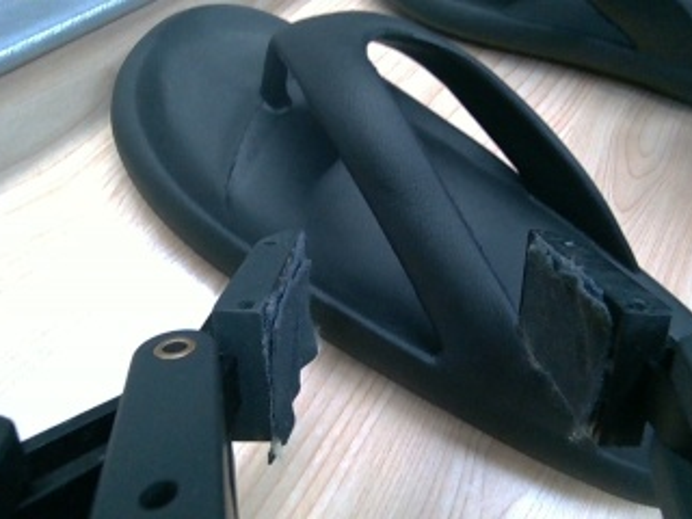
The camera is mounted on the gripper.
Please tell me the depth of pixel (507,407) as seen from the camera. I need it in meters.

0.154 meters

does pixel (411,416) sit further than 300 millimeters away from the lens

no

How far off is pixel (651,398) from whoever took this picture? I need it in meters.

0.072 meters

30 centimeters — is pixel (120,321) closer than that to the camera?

yes

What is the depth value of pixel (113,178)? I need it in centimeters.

18.3 centimeters

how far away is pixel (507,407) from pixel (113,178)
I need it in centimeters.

16.6 centimeters

